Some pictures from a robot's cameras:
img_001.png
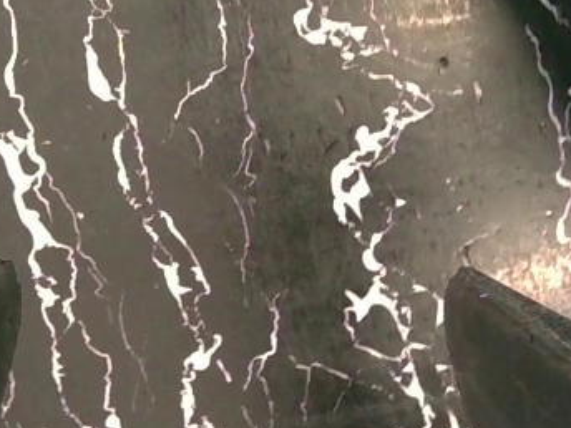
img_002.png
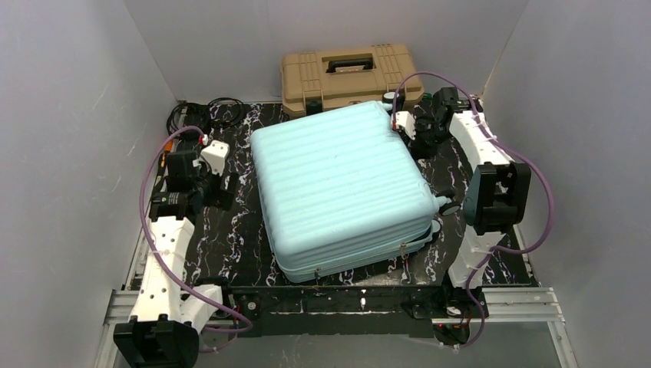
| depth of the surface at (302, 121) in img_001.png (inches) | 12 |
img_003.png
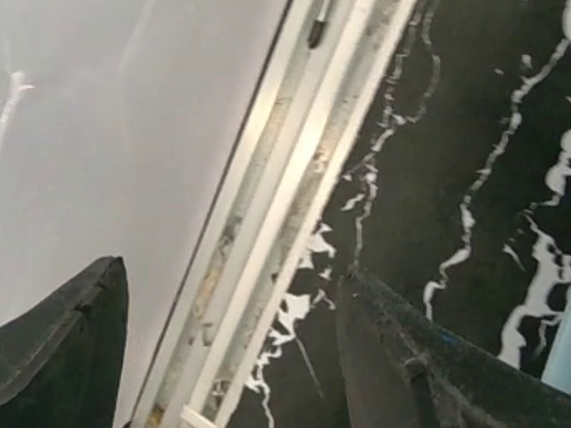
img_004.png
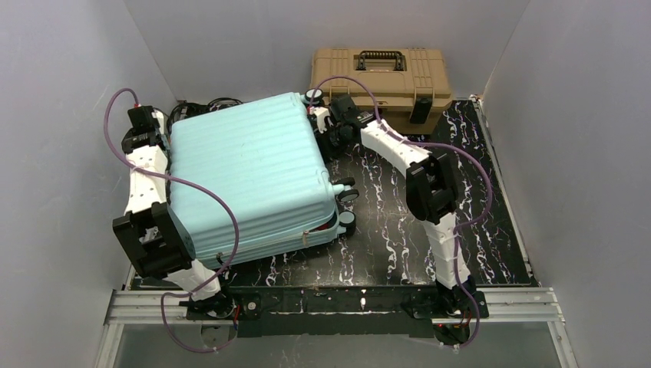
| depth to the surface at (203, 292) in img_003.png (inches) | 16 |
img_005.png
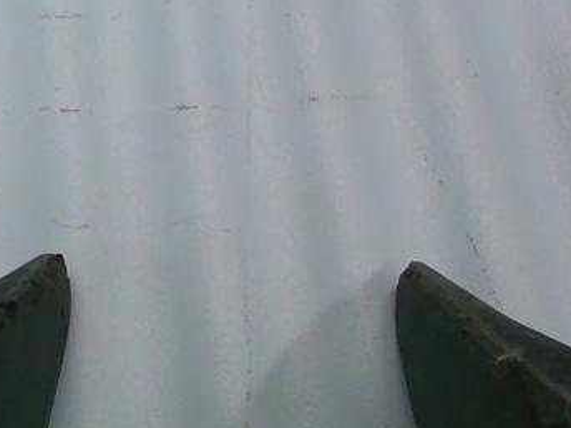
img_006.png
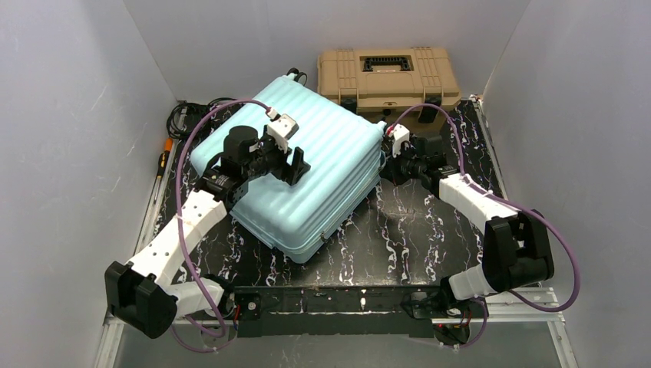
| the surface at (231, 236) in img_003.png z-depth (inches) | 16 |
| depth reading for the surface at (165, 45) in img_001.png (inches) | 13 |
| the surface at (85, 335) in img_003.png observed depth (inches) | 4 |
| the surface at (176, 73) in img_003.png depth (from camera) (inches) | 12 |
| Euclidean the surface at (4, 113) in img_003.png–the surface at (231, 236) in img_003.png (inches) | 8 |
